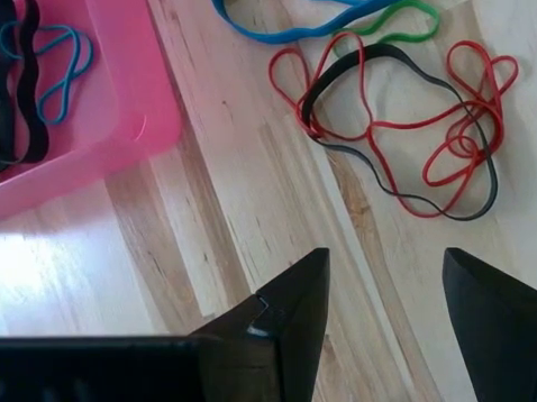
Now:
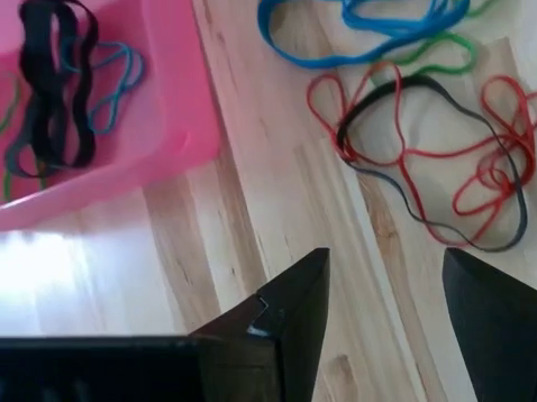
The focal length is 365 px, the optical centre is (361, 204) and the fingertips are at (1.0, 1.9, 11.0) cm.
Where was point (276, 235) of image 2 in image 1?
[248, 218]
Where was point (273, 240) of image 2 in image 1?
[245, 224]
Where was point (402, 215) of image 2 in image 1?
[373, 189]
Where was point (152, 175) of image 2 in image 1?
[111, 164]
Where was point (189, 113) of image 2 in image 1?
[144, 97]
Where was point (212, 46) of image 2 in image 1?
[166, 24]
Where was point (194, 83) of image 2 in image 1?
[149, 65]
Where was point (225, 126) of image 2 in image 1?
[185, 108]
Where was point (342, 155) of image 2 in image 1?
[308, 132]
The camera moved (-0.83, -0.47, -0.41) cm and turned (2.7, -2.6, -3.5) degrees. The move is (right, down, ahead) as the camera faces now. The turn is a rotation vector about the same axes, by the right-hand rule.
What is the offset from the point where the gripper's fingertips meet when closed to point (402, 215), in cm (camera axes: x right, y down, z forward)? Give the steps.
In image 1: (373, 189)
Lens distortion: small
With the camera's turn undone = (373, 189) rotated by (-2.7, 2.6, 3.5) degrees = (390, 207)
Parallax in x = 390 - 402 = -12 px
Pixels from centre = 390 - 361 = 29 px
Depth = (focal length * move right - pixels from centre * move ahead) / parallax = (365 * (-0.83) - 29 * (-0.41)) / (-12) = (-302.95 - (-11.89)) / (-12) = -291.06 / (-12) = 24.3 cm
Right of the camera = (x - centre x) * depth / focal length = (402 - 361) * 24.3 / 365 = 2.7 cm
Down from the camera = (y - centre y) * depth / focal length = (215 - 204) * 24.3 / 365 = 0.7 cm
Offset = (right, down, depth) - fingertips = (2.7, 0.7, 24.3) - (1.0, 1.9, 11.0) = (1.7, -1.2, 13.3) cm
Between the fingers? no
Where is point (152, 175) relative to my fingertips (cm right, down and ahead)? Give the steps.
In image 1: (111, 164)
Lens distortion: small, but the point shifts too little to triangulate reliably
Estimated depth ~ 27.6 cm
Right of the camera = (x - centre x) * depth / focal length = (152 - 361) * 27.6 / 365 = -15.8 cm
Down from the camera = (y - centre y) * depth / focal length = (175 - 204) * 27.6 / 365 = -2.2 cm
Offset = (right, down, depth) - fingertips = (-15.8, -2.2, 27.6) - (1.0, 1.9, 11.0) = (-16.8, -4.1, 16.6) cm
Between the fingers? no
